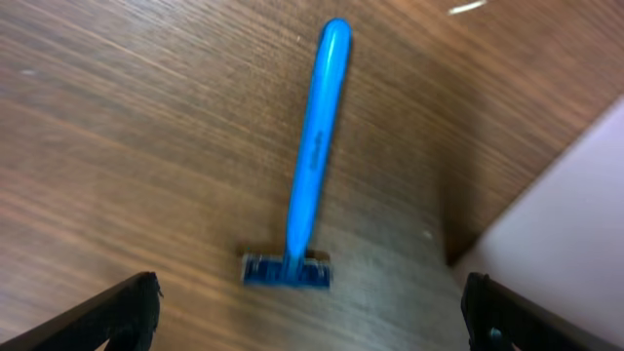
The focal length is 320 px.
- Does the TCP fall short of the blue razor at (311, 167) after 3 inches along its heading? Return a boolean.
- false
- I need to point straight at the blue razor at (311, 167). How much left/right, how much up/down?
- 0.0 inches to the right, 0.9 inches up
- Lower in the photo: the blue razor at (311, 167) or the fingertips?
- the fingertips
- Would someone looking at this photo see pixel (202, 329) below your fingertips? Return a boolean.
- true
